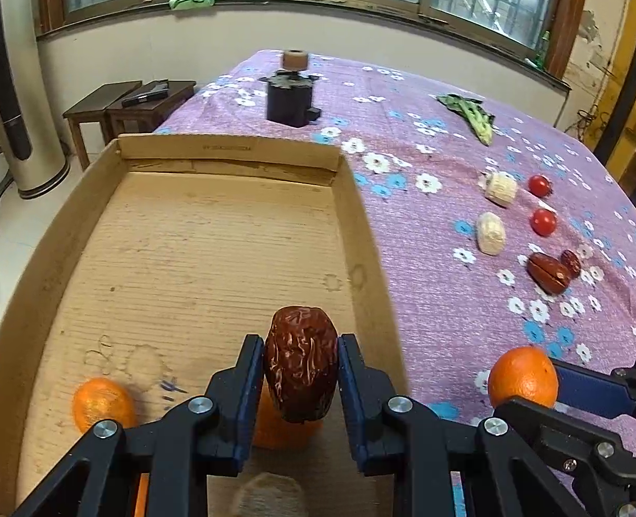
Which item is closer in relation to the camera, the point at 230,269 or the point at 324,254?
the point at 230,269

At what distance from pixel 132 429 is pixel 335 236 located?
7.77 inches

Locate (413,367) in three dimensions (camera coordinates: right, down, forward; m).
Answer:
(0.058, 0.065, 0.181)

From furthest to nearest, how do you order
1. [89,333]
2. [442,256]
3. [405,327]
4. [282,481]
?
[442,256] → [405,327] → [89,333] → [282,481]

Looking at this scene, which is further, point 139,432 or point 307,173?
point 307,173

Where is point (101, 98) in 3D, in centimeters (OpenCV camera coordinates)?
(-95.4, -72.3, 106.9)

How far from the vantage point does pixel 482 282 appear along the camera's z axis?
0.24 metres

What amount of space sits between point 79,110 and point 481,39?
70.51 inches

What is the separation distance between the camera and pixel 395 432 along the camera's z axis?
7.4 cm

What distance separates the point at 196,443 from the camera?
6.5 centimetres

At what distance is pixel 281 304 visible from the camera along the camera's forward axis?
19.2 cm

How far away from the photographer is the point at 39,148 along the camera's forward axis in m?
1.16

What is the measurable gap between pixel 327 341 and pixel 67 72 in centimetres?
200.8

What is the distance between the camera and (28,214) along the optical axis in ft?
3.86

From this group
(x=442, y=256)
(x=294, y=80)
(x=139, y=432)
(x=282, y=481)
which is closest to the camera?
(x=139, y=432)

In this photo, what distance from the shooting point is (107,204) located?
218 millimetres

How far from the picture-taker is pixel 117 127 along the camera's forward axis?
107.8cm

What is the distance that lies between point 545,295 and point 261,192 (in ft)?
0.88

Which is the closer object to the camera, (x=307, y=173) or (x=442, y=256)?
(x=442, y=256)

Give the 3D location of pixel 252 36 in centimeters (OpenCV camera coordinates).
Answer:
(-26.1, -93.5, 110.2)

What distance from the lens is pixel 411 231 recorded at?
264 mm

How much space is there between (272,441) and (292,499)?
0.091 feet

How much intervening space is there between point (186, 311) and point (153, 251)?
55 mm
